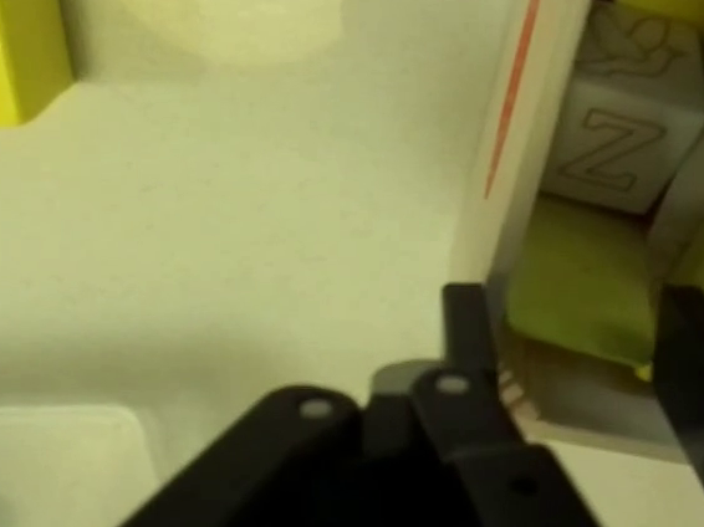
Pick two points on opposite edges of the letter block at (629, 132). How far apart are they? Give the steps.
Real span ≈ 3.9 cm
Endpoints: (608, 209), (662, 16)
Apparent span = sqrt((662 - 608)^2 + (209 - 16)^2) = 200 px
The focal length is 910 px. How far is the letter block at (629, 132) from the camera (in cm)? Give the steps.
Distance from the camera = focal length * real span / apparent span = 910 * 3.9 / 200 = 17.7 cm
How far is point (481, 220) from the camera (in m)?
0.183
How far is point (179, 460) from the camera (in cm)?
26.8
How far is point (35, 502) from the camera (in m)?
0.277
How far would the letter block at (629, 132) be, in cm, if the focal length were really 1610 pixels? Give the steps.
Distance from the camera = focal length * real span / apparent span = 1610 * 3.9 / 200 = 31.4 cm
